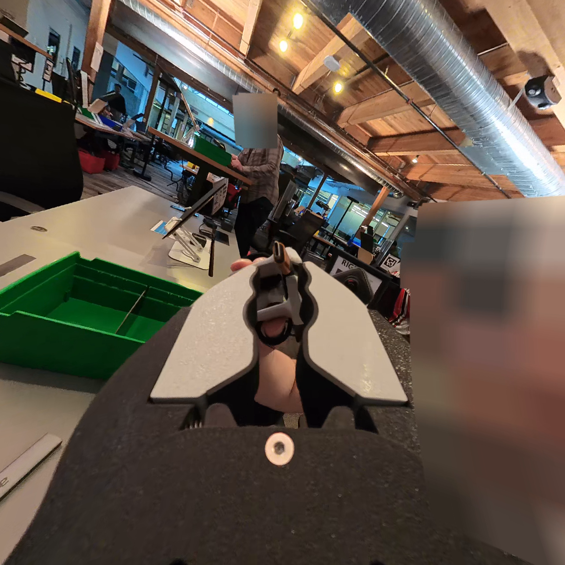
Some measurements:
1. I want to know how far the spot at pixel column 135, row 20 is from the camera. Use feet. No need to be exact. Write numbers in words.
Fifteen feet.
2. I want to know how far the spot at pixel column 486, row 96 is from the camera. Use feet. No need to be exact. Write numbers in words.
Seven feet.
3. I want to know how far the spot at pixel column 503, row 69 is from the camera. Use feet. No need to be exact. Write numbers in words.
Eight feet.
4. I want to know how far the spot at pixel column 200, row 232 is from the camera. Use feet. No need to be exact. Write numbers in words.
Five feet.
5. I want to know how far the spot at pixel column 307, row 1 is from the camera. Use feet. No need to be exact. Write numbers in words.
Eight feet.
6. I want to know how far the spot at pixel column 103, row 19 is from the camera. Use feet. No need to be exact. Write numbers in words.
Fourteen feet.
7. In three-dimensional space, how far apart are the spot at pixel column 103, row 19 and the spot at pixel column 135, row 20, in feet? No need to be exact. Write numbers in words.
Two feet.
